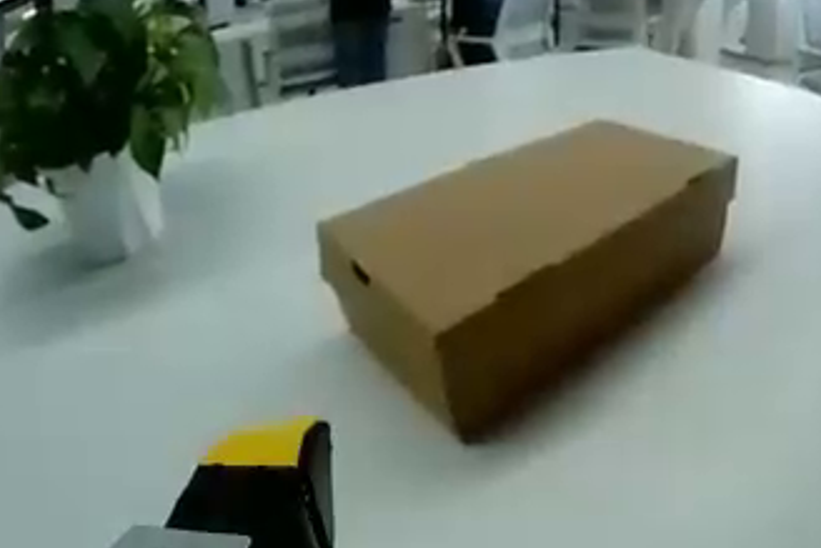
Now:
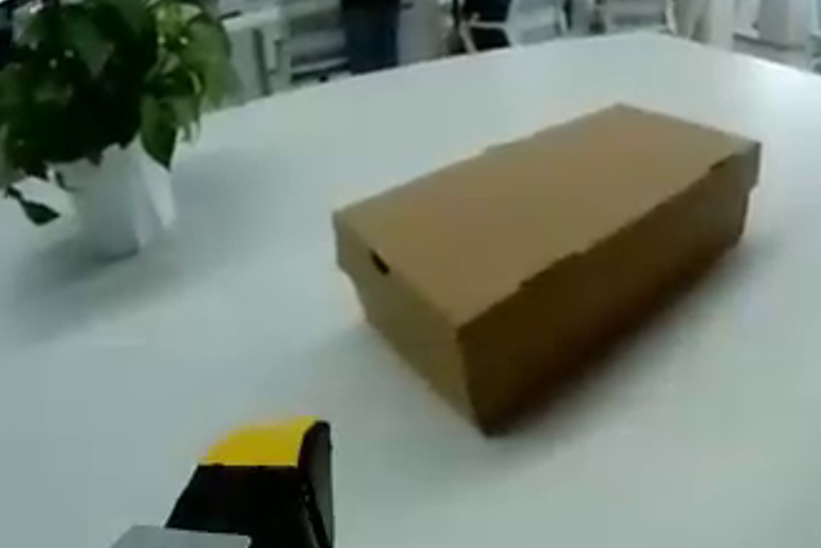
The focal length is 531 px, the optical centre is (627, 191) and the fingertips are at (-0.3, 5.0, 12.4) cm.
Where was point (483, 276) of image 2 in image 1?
[462, 287]
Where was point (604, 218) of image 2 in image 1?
[581, 231]
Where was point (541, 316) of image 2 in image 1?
[518, 327]
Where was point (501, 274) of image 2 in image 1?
[479, 285]
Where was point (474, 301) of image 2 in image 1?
[452, 311]
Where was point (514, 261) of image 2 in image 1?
[492, 272]
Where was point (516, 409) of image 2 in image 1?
[499, 415]
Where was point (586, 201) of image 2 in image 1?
[565, 213]
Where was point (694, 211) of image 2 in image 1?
[674, 224]
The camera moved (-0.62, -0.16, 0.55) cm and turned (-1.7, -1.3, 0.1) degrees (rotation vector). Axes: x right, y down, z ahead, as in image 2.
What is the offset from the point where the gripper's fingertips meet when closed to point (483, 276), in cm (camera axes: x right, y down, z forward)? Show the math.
Same point in image 1: (462, 287)
Lens distortion: small
Corrected for the turn = (462, 287) rotated by (1.7, 1.3, -0.1) degrees = (476, 270)
Disparity in x = 476 - 483 = -7 px, too small to triangulate
Depth ≈ 26.2 cm
Right of the camera ≈ -7.4 cm
Down from the camera ≈ 4.4 cm
From the fingertips = (right, down, depth) - fingertips = (-7.4, 4.4, 26.2) - (-0.3, 5.0, 12.4) = (-7.1, -0.6, 13.8) cm
Between the fingers? no
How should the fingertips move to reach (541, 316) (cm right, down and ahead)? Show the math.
Same point in image 1: (518, 327)
Lens distortion: small
Corrected for the turn = (518, 327) rotated by (1.7, 1.3, -0.1) degrees = (531, 310)
Disparity in x = 531 - 541 = -10 px
Pixels from centre = 531 - 627 = -96 px
Depth = (focal length × move right - pixels from centre × move ahead) / disparity = (531 × (-0.62) - (-96) × 0.55) / (-10) = (-329.22 - (-52.8)) / (-10) = -276.42 / (-10) = 27.6 cm
Right of the camera ≈ -4.6 cm
Down from the camera ≈ 6.7 cm
From the fingertips = (right, down, depth) - fingertips = (-4.6, 6.7, 27.6) - (-0.3, 5.0, 12.4) = (-4.3, 1.7, 15.2) cm
Between the fingers? no
